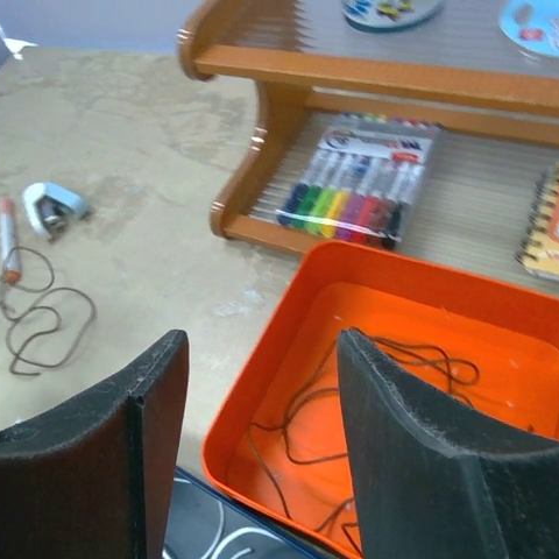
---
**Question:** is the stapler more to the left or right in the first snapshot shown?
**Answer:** left

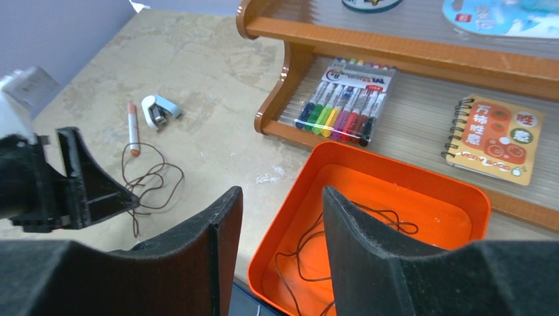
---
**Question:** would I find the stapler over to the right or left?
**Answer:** left

